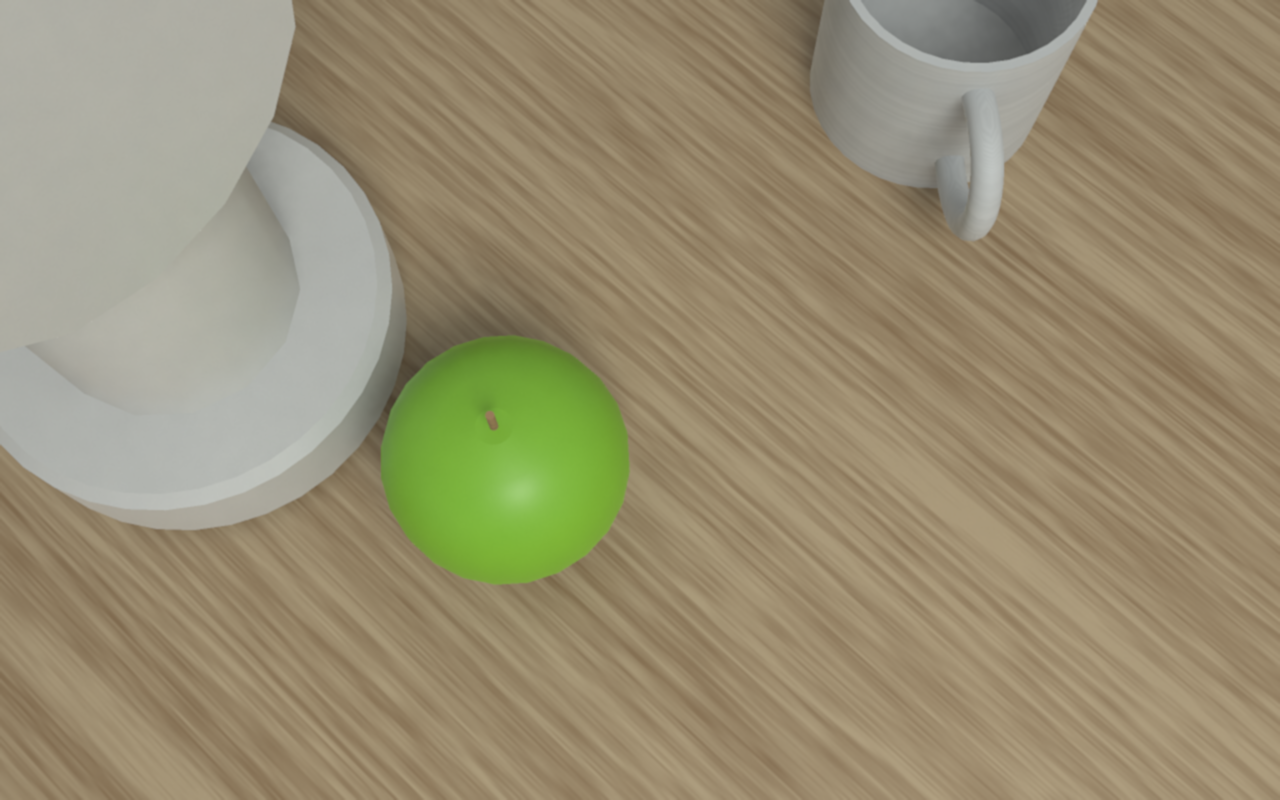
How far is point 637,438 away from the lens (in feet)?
1.483

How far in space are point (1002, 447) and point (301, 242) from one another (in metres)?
0.235

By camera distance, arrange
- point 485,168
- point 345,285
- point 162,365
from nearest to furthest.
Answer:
point 162,365 → point 345,285 → point 485,168

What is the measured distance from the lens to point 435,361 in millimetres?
403

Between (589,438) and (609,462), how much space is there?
0.011m

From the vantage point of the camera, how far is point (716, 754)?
16.56 inches

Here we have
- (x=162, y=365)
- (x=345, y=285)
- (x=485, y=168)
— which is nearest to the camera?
(x=162, y=365)

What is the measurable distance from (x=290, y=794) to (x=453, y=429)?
129mm

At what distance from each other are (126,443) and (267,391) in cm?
4.4

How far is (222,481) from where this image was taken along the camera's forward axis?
413 millimetres

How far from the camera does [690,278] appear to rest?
18.49 inches

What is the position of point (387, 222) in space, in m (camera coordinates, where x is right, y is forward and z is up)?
(-0.087, 0.477, 0.061)

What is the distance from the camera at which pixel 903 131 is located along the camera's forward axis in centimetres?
44.8

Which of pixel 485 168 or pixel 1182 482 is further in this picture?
pixel 485 168

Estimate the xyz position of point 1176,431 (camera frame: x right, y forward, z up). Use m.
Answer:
(0.176, 0.451, -0.010)

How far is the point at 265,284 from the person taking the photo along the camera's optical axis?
1.312ft

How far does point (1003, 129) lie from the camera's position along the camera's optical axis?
1.470ft

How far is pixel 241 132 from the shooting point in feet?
1.000

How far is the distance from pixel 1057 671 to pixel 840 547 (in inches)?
3.00

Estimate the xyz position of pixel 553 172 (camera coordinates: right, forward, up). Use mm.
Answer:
(-30, 483, 80)

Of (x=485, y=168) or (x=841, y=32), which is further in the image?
(x=485, y=168)

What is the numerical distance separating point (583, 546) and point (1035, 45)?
9.49 inches

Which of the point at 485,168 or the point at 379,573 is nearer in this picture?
the point at 379,573
